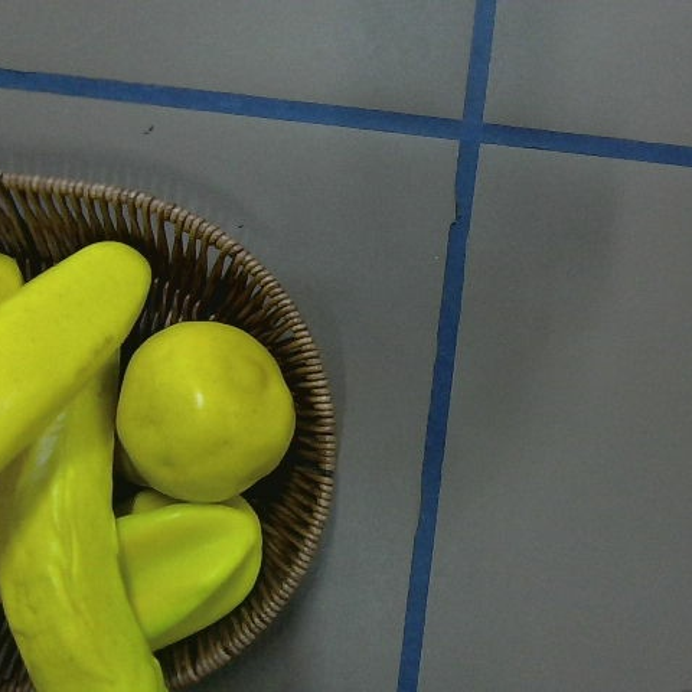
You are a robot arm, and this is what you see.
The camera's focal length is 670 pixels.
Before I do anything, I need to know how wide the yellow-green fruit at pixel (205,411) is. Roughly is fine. 3 in
